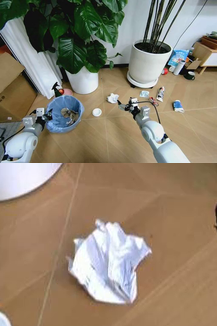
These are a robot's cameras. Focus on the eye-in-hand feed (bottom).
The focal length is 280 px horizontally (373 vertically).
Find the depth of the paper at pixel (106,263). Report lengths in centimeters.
It's about 49.3 cm away.
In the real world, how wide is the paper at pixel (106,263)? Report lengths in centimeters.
About 11.5 cm.
